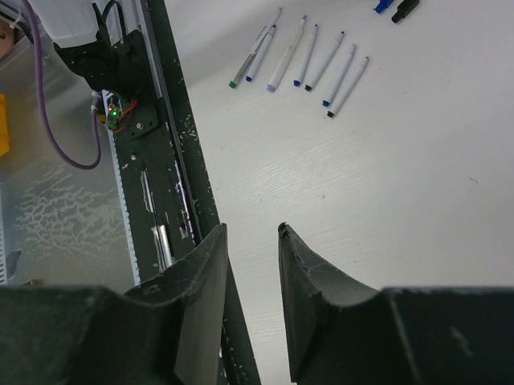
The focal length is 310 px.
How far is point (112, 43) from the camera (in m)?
0.580
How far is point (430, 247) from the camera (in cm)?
33.6
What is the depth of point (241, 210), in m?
0.435
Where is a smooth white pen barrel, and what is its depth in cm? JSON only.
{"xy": [348, 58], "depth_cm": 39.2}
